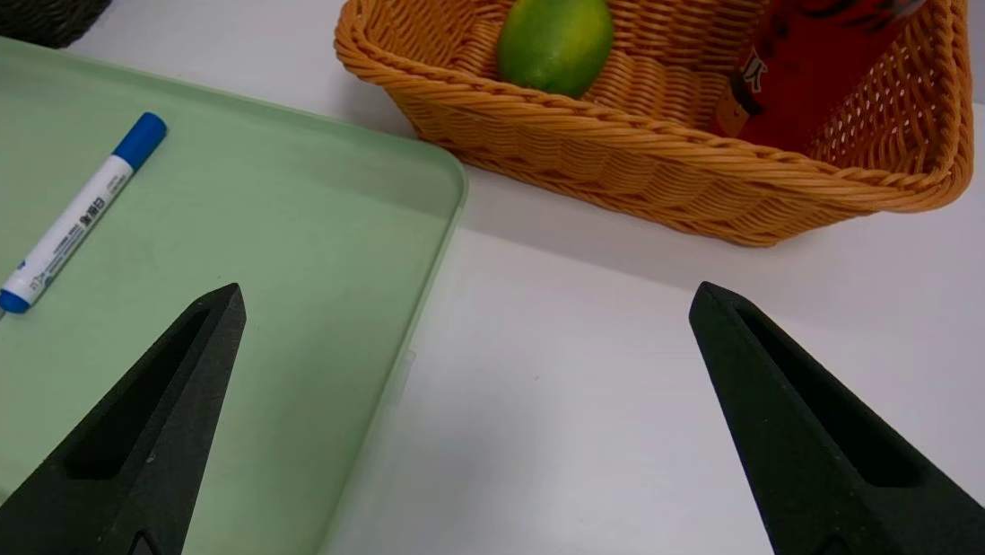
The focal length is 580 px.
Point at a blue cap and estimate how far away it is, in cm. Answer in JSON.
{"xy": [134, 151], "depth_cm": 35.1}
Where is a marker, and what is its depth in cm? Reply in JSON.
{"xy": [49, 254], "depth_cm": 31.6}
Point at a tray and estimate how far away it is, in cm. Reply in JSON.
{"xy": [285, 203], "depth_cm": 34.6}
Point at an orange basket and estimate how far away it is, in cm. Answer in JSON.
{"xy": [612, 146], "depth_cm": 26.5}
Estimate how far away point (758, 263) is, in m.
0.326
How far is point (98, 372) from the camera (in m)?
0.299
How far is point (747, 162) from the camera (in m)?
0.248
